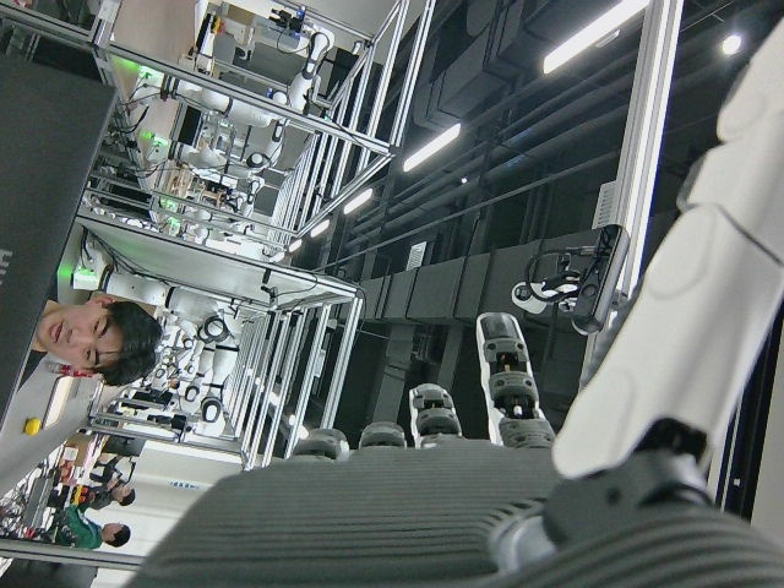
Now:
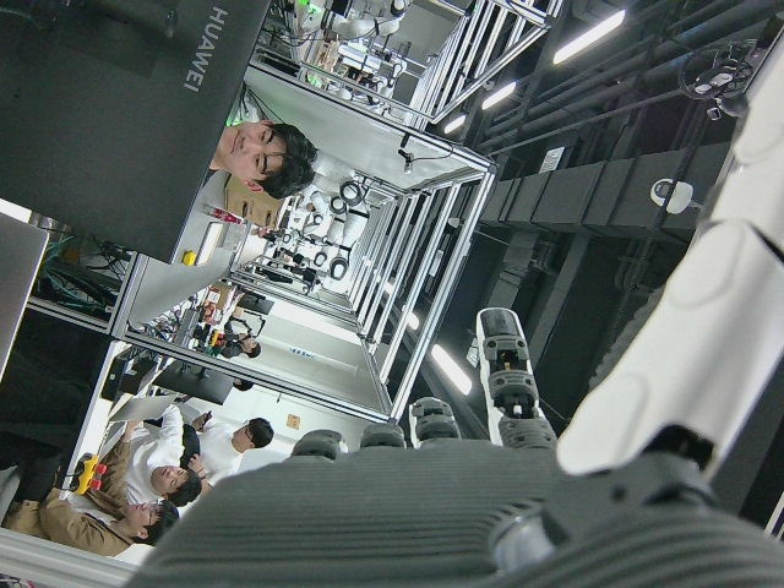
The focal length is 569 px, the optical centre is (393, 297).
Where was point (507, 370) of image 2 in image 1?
on the gripper
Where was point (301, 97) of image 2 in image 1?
[150, 242]
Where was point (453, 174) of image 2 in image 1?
[322, 296]
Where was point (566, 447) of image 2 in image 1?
on the gripper
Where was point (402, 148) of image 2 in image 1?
[264, 284]
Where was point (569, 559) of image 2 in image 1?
on the gripper
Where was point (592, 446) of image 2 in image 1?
on the gripper
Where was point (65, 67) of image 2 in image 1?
out of view
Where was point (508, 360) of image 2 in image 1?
on the gripper
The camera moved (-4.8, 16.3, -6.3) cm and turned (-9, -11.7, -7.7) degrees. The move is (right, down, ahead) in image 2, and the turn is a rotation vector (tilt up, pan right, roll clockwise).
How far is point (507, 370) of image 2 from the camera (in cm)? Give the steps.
Same point in image 1: it moves with the camera, so can't triangulate
Depth ≈ 23.4 cm
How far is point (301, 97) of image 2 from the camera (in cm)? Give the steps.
Same point in image 1: (150, 242)
Lens distortion: small
Without the rotation = (150, 242) rotated by (9, 11.7, 7.7) degrees = (288, 132)
Parallax in y = 132 − 97 = 35 px
Pixels from centre = 132 − 297 = -165 px
Depth = (focal length × move down − pixels from centre × move ahead) ÷ parallax = (569 × 16.3 − (-165) × (-6.3)) ÷ 35 = (9274.7 − 1039.5) ÷ 35 = 8235.2 ÷ 35 = 235.3 cm
